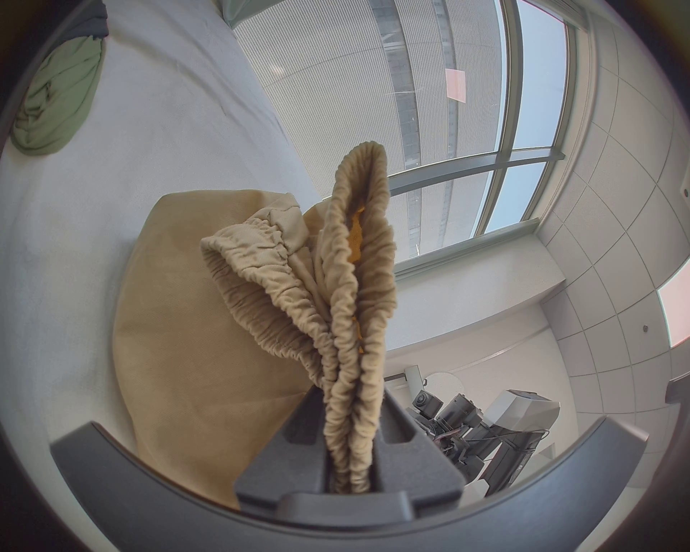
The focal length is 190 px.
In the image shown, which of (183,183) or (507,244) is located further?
(507,244)

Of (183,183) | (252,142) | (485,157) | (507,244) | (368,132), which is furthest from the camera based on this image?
(507,244)

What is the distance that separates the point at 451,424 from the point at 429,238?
1.866m

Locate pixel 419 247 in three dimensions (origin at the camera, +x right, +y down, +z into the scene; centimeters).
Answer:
(79.7, -30.8, 189.4)

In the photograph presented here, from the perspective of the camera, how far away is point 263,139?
0.472 meters

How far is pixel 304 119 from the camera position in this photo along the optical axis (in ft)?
2.779

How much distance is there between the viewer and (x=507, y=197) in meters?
1.555

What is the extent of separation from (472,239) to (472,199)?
547 millimetres

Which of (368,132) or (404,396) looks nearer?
(368,132)

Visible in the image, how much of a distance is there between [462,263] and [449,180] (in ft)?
3.385

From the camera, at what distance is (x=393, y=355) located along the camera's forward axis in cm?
216.6

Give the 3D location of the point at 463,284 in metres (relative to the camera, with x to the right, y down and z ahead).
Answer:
(1.311, 0.094, 1.847)

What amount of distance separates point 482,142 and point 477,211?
0.731m

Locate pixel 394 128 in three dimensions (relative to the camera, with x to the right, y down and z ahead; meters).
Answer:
(0.319, -0.946, 0.976)

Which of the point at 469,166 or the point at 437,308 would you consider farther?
the point at 437,308

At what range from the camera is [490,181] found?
141.3 cm

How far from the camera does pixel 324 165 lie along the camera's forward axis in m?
1.125

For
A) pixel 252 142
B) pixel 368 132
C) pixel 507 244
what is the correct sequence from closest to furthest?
pixel 252 142 < pixel 368 132 < pixel 507 244

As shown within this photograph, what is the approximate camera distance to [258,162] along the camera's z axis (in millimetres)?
406

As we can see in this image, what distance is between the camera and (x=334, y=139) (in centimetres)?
98.9

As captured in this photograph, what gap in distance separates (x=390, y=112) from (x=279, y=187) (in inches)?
37.36

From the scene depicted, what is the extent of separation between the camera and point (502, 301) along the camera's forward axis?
1.650 meters

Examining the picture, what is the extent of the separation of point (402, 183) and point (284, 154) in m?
0.925
